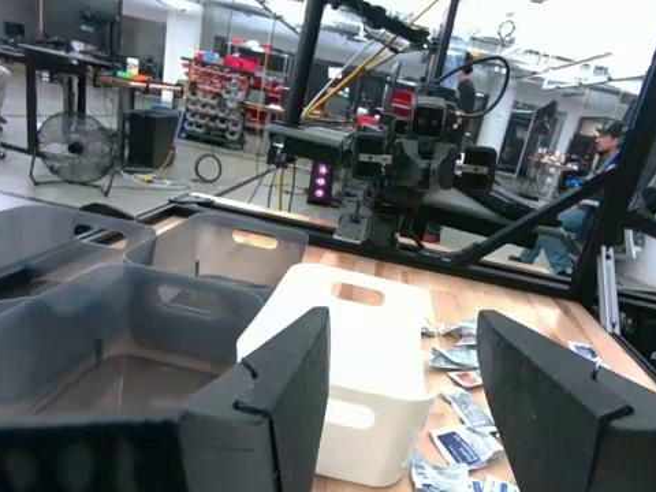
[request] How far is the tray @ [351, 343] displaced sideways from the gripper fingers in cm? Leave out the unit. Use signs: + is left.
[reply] 2.4
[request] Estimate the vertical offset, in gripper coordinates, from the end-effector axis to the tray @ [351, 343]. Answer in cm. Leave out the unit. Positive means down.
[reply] 15.0
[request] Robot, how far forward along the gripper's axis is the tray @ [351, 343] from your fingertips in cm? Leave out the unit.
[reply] 23.5
